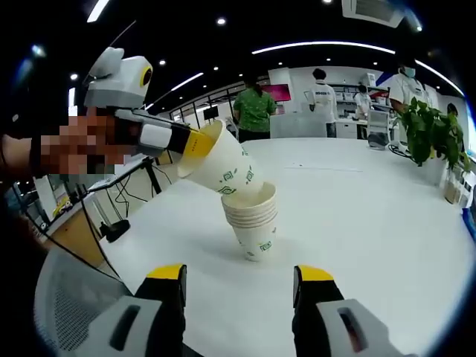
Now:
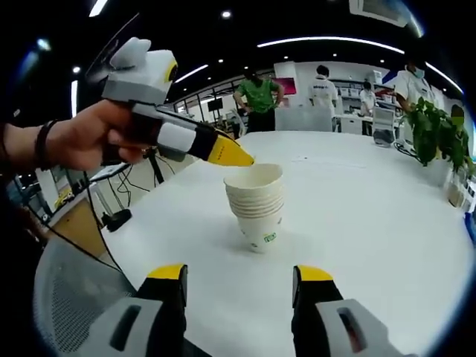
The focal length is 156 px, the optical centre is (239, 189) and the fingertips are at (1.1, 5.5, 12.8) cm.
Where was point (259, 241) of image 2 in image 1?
[256, 250]
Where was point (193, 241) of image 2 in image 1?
[191, 250]
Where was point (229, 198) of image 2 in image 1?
[225, 209]
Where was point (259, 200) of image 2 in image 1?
[253, 210]
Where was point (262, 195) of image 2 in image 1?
[256, 205]
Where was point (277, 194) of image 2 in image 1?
[270, 203]
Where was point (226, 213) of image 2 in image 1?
[222, 223]
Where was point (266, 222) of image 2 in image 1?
[261, 231]
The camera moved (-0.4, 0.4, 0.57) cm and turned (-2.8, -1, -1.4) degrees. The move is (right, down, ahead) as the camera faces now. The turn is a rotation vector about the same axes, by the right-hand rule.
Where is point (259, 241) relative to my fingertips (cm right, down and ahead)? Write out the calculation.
Same point in image 1: (256, 250)
Lens distortion: small
With the camera's turn undone = (256, 250) rotated by (2.8, 1, 1.4) degrees = (257, 242)
Parallax in x = 257 - 259 = -2 px, too small to triangulate
Estimated depth: about 22.1 cm
Right of the camera: about 3.0 cm
Down from the camera: about 7.7 cm
From the fingertips = (right, down, depth) - fingertips = (3.0, 7.7, 22.1) - (1.1, 5.5, 12.8) = (1.9, 2.2, 9.3) cm
Between the fingers? no
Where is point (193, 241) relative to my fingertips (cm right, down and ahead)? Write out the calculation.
Same point in image 1: (191, 250)
Lens distortion: small
With the camera's turn undone = (191, 250) rotated by (2.8, 1, 1.4) degrees = (193, 240)
Parallax in y = 240 - 241 = -1 px, too small to triangulate
Estimated depth: about 27.9 cm
Right of the camera: about -8.8 cm
Down from the camera: about 9.9 cm
From the fingertips = (right, down, depth) - fingertips = (-8.8, 9.9, 27.9) - (1.1, 5.5, 12.8) = (-9.9, 4.4, 15.1) cm
Between the fingers? no
